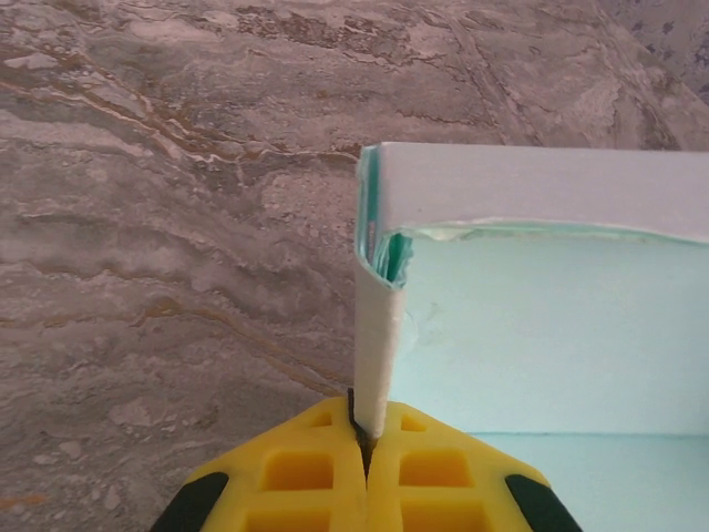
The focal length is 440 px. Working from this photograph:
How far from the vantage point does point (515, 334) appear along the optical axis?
0.377ft

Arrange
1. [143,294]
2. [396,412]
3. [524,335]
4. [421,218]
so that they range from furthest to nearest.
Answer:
[143,294]
[524,335]
[396,412]
[421,218]

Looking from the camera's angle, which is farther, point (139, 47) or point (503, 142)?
point (503, 142)

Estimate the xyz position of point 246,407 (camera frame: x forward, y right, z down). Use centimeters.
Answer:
(13.7, -3.6, 4.4)

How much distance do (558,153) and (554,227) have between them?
0.065 feet

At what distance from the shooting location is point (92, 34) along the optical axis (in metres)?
0.185

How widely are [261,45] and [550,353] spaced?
0.204m

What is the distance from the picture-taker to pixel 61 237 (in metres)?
0.139

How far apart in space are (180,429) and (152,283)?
0.159 feet

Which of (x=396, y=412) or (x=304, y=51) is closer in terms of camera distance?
(x=396, y=412)

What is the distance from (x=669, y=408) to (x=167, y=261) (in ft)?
0.563

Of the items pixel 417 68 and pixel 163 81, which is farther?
pixel 417 68

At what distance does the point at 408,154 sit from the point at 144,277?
0.354ft

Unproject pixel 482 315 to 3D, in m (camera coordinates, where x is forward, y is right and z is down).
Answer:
(0.110, 0.031, 0.012)

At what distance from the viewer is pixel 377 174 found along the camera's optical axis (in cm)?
7.2

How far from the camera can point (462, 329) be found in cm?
11.3

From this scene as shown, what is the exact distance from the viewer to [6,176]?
0.142 metres

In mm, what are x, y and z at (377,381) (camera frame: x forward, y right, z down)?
(68, 3, 18)

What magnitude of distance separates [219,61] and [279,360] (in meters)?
0.150

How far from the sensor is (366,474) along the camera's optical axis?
0.063 m

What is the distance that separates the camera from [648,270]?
0.102 metres

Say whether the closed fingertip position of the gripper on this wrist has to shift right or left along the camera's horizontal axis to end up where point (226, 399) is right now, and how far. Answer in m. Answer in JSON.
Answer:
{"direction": "left", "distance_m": 0.043}

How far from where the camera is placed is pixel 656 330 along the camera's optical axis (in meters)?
0.116

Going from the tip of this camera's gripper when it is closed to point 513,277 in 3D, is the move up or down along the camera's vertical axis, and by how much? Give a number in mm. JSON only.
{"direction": "up", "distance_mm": 32}

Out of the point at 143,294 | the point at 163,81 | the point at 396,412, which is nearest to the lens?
the point at 396,412

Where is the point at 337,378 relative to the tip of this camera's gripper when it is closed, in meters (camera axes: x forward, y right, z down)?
(0.061, -0.009, 0.004)

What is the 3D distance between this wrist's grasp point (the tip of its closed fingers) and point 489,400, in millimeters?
55
